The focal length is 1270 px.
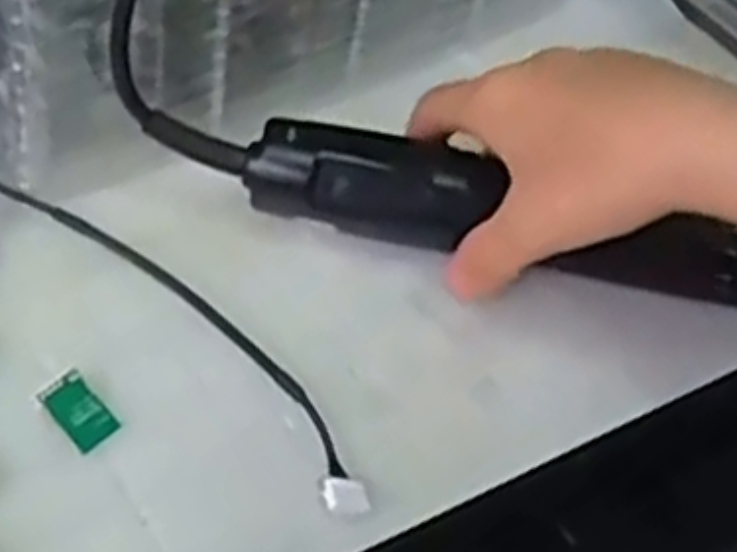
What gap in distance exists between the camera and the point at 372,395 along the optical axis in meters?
0.441

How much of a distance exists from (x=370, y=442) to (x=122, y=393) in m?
0.083

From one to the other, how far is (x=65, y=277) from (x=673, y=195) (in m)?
0.205

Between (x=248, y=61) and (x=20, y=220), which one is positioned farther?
(x=248, y=61)

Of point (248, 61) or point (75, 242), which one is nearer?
point (75, 242)

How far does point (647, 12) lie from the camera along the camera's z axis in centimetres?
61.8

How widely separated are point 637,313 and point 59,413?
21.3cm

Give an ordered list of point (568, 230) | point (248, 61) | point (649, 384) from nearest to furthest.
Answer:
1. point (568, 230)
2. point (649, 384)
3. point (248, 61)

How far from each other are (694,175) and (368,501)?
14.0 cm

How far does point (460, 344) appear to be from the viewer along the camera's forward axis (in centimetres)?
46.2

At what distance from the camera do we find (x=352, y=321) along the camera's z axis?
0.461 meters

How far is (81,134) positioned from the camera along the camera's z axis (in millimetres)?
490

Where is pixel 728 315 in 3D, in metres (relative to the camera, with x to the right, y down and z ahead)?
(0.127, 0.013, 0.483)

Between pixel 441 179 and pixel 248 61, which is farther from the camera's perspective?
pixel 248 61

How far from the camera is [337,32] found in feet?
1.710

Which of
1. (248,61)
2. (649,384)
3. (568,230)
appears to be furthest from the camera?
(248,61)

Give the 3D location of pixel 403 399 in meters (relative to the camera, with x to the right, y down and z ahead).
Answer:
(0.011, 0.042, 0.443)

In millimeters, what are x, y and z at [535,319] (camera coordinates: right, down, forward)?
(59, 15, 473)

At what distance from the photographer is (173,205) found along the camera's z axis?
0.480m

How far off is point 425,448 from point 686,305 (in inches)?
4.71

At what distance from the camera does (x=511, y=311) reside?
18.60 inches

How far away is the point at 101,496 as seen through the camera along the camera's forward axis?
398mm

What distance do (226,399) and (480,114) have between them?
0.428ft
